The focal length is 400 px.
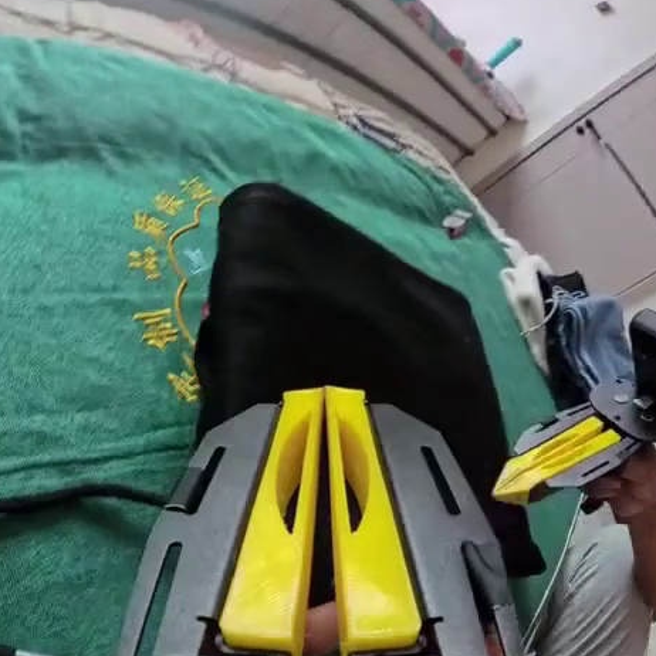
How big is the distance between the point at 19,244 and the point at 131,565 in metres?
0.224

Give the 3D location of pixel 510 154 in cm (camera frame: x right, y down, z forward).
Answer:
(125.6, -125.9, 254.9)

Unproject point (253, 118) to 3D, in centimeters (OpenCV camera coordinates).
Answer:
(-10.0, -29.0, 51.4)

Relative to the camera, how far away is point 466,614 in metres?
0.056

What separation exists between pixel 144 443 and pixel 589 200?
9.470 ft

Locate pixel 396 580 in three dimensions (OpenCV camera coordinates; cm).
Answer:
(1.3, 4.6, 6.4)

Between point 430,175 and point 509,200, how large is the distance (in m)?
2.027

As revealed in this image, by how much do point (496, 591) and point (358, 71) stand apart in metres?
2.059

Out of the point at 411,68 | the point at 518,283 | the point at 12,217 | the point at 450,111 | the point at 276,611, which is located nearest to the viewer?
the point at 276,611

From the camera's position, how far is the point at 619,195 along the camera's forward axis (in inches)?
83.91

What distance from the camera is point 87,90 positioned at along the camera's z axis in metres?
0.335

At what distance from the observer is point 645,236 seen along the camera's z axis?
2058 mm

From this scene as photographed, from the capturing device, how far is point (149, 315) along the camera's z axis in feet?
0.912

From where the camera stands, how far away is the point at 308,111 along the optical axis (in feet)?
2.312

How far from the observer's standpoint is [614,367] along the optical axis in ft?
2.791

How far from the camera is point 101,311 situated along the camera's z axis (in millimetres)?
250

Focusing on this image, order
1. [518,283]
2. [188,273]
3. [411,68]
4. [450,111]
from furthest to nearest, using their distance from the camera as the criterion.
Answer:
1. [450,111]
2. [411,68]
3. [518,283]
4. [188,273]

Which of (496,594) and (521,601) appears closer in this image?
(496,594)

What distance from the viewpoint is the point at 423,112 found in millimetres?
2150

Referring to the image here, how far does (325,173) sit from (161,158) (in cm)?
26.5

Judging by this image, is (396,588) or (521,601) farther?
(521,601)

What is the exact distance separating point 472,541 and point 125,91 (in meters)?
0.494

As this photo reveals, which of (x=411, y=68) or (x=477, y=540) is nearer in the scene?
(x=477, y=540)
